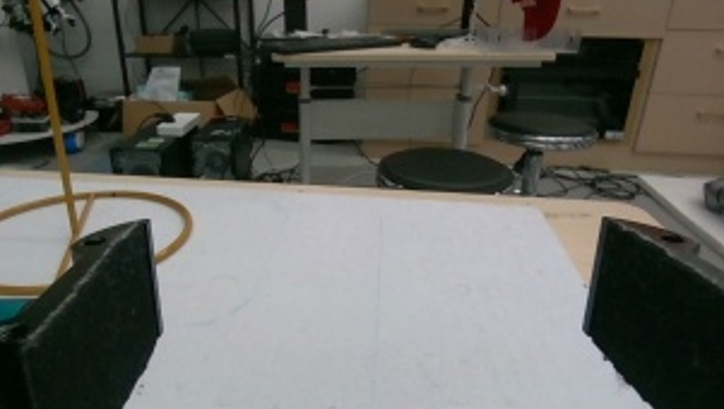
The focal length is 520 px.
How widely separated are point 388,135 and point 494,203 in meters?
1.568

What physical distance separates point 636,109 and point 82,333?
2.857 meters

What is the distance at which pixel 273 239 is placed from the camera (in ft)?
1.191

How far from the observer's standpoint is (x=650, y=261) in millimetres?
87

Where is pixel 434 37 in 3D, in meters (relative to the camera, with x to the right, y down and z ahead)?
(0.221, -0.523, 1.685)

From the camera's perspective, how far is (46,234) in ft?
1.157

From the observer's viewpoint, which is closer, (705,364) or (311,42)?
(705,364)

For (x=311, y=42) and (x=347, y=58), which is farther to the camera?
(x=311, y=42)

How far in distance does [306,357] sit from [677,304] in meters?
0.190

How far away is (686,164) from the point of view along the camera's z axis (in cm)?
259.9

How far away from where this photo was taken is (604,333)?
0.099m

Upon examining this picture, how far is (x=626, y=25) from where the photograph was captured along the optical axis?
7.952 ft

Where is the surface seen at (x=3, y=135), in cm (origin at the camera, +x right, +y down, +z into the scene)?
(-181.0, -34.9, 249.6)

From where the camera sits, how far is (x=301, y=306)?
11.29 inches

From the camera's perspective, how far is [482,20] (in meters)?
1.926

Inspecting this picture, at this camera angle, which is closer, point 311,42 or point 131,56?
point 311,42

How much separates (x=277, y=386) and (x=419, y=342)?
0.249 feet
